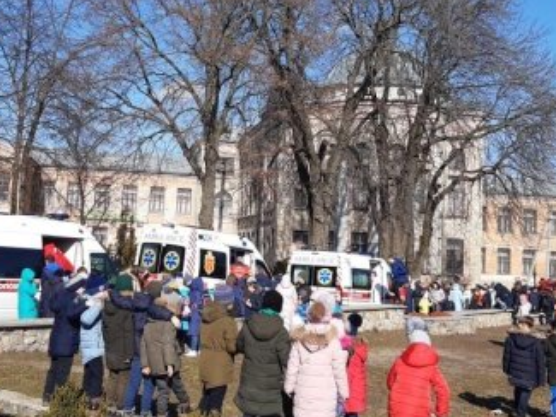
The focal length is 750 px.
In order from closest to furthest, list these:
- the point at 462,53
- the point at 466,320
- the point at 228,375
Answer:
1. the point at 228,375
2. the point at 466,320
3. the point at 462,53

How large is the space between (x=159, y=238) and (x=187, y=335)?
528cm

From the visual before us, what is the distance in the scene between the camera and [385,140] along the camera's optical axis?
3339cm

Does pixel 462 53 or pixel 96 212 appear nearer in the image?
pixel 462 53

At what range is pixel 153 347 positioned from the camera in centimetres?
792

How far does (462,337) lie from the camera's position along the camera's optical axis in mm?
24750

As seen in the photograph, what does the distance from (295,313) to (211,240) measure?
26.1 ft

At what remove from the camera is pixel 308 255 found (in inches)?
962

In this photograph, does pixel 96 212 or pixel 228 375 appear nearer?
pixel 228 375

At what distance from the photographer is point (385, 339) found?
69.6 feet

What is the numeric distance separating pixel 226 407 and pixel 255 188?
20690mm

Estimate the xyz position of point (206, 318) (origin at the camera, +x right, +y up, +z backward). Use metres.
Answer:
(-0.73, -1.13, -7.61)

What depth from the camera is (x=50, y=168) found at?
29.5 metres

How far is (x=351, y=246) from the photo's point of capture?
48.5 metres

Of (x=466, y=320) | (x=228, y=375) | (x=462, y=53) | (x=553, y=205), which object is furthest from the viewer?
(x=553, y=205)

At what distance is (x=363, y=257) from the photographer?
85.0 feet

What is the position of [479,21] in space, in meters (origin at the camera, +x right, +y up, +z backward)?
(8.20, 7.63, -31.58)

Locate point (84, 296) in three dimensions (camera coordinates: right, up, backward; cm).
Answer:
(-222, -101, -847)

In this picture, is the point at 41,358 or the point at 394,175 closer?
the point at 41,358

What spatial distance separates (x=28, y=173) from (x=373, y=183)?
15467mm

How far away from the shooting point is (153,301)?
323 inches

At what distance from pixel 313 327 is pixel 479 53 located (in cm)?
2675

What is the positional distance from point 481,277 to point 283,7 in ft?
111
